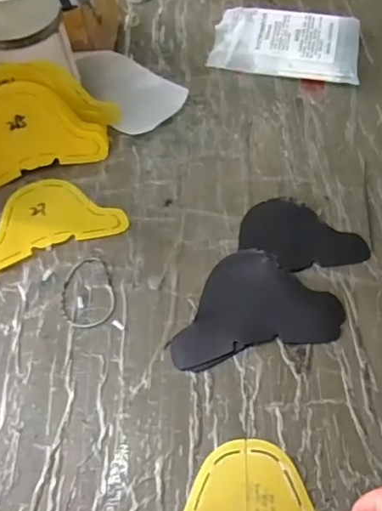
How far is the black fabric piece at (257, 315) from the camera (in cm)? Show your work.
Endpoints: (169, 346), (343, 306)
Physical span ~ 15.5 cm
Span in the image = sqrt((343 - 169)**2 + (346 - 306)**2) = 179 px
Focal length ~ 510 px
Distance = focal length * physical span / span in the image = 510 * 15.5 / 179 = 44.2 cm
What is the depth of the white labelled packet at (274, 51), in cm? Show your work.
Endpoints: (215, 35), (359, 52)
Physical span ~ 17.8 cm
Span in the image = sqrt((359 - 215)**2 + (52 - 35)**2) = 145 px
Distance = focal length * physical span / span in the image = 510 * 17.8 / 145 = 62.6 cm
